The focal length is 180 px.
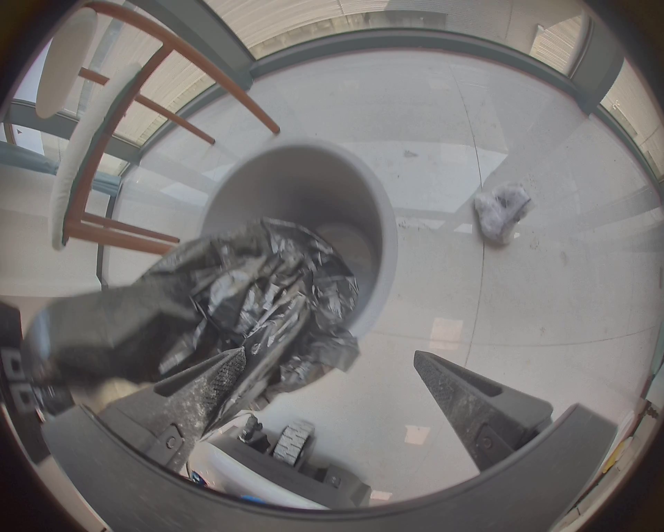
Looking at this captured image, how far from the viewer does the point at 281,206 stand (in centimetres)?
24.5

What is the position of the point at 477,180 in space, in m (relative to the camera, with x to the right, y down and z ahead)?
(0.305, -0.177, 0.284)

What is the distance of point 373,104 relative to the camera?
0.355 m

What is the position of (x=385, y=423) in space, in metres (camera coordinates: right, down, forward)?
(0.127, 0.354, 0.317)

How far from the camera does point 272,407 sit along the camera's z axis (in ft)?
1.318

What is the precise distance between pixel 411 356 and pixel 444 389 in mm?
304

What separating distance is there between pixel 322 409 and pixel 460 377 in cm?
43.7

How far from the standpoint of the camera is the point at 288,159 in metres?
0.178

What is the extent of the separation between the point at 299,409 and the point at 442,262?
480 millimetres

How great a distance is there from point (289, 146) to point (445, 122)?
39.7 cm

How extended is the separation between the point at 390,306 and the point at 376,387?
178 millimetres

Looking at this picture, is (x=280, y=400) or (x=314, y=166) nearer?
(x=314, y=166)

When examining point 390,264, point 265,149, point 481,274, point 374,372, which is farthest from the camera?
point 374,372

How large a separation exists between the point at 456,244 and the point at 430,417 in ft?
1.217

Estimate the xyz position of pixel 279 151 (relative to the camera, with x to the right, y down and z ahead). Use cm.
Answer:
(-5.5, -12.5, 17.1)

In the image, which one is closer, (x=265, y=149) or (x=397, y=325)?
(x=265, y=149)

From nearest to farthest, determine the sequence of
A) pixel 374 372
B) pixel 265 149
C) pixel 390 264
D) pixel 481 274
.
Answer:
pixel 390 264 < pixel 265 149 < pixel 481 274 < pixel 374 372

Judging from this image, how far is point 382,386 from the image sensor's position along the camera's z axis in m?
0.327

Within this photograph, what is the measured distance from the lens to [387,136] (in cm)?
34.5

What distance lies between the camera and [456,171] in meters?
0.299

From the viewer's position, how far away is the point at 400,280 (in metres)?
0.336

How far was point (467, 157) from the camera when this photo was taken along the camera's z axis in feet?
0.946
